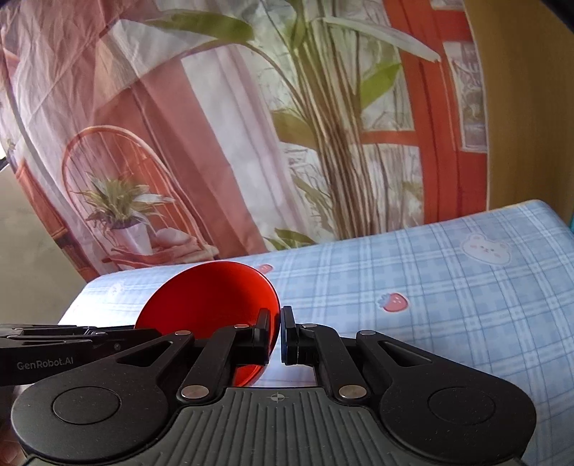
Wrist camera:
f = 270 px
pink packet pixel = no pink packet visible
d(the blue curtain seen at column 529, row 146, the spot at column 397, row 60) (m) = not in frame
nearer the camera, the spot at column 98, row 322 or the spot at column 298, row 330 = spot at column 298, row 330
